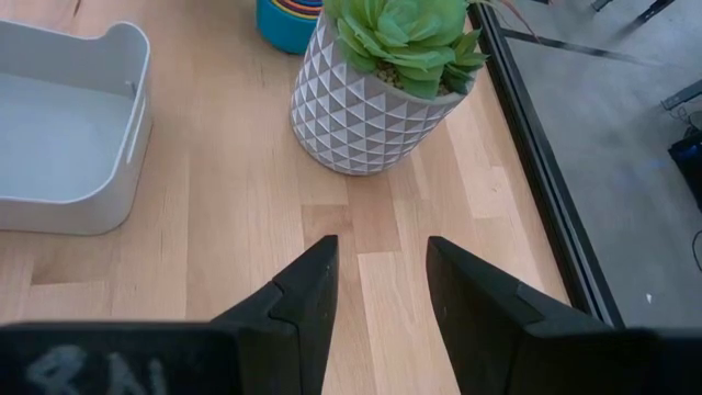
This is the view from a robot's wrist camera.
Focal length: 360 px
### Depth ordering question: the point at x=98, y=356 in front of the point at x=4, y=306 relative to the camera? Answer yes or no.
yes

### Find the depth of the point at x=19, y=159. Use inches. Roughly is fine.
10 in

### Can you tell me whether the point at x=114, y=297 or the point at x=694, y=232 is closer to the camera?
the point at x=114, y=297

